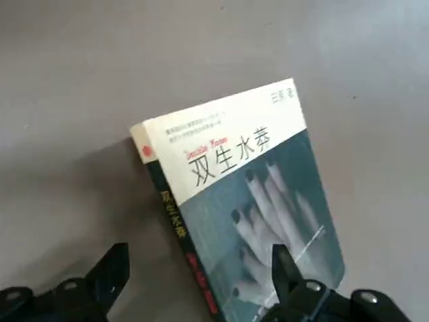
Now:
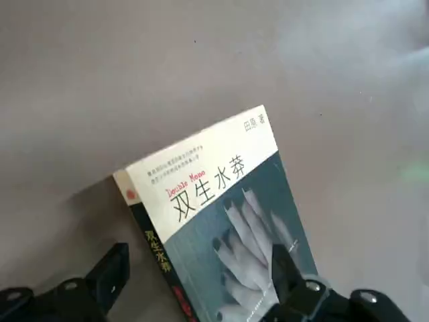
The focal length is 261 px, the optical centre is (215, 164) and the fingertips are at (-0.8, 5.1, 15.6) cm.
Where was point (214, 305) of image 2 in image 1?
[230, 279]
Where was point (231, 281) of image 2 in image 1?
[250, 257]
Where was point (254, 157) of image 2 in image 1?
[280, 132]
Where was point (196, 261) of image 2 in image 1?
[214, 230]
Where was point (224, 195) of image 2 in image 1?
[246, 166]
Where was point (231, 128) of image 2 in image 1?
[256, 97]
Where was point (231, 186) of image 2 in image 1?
[254, 158]
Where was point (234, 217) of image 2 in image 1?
[257, 191]
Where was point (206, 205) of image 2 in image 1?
[226, 174]
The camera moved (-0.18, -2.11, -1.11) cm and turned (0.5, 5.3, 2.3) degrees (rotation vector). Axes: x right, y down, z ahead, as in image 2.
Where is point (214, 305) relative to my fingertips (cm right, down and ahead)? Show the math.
In image 1: (230, 279)
Lens distortion: small
Corrected for the turn = (230, 279) rotated by (-0.5, -5.3, -2.3) degrees = (211, 281)
Disparity in y = 281 - 305 = -24 px
Pixels from centre = 281 - 164 = 117 px
Depth = (focal length * move down - pixels from centre * move ahead) / disparity = (261 * (-2.11) - 117 * (-1.11)) / (-24) = (-550.71 - (-129.87)) / (-24) = -420.84 / (-24) = 17.5 cm
Right of the camera = (x - centre x) * depth / focal length = (214 - 215) * 17.5 / 261 = -0.1 cm
Down from the camera = (y - centre y) * depth / focal length = (305 - 164) * 17.5 / 261 = 9.5 cm
Offset = (right, down, depth) - fingertips = (-0.1, 9.5, 17.5) - (-0.8, 5.1, 15.6) = (0.7, 4.4, 1.9) cm
Between the fingers? no
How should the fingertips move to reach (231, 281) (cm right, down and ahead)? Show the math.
In image 1: (250, 257)
Lens distortion: small
Corrected for the turn = (250, 257) rotated by (-0.5, -5.3, -2.3) degrees = (229, 258)
Disparity in y = 258 - 281 = -23 px
Pixels from centre = 258 - 164 = 94 px
Depth = (focal length * move down - pixels from centre * move ahead) / disparity = (261 * (-2.11) - 94 * (-1.11)) / (-23) = (-550.71 - (-104.34)) / (-23) = -446.37 / (-23) = 19.4 cm
Right of the camera = (x - centre x) * depth / focal length = (231 - 215) * 19.4 / 261 = 1.2 cm
Down from the camera = (y - centre y) * depth / focal length = (281 - 164) * 19.4 / 261 = 8.7 cm
Offset = (right, down, depth) - fingertips = (1.2, 8.7, 19.4) - (-0.8, 5.1, 15.6) = (2.0, 3.6, 3.8) cm
Between the fingers? no
